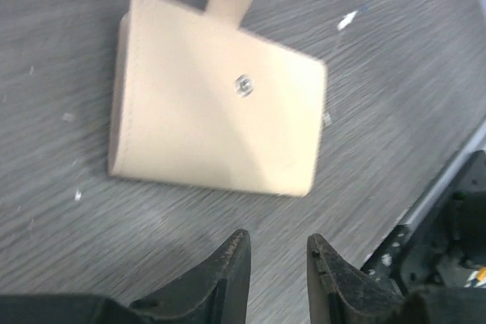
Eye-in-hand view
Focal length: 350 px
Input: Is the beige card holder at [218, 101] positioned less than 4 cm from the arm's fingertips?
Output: No.
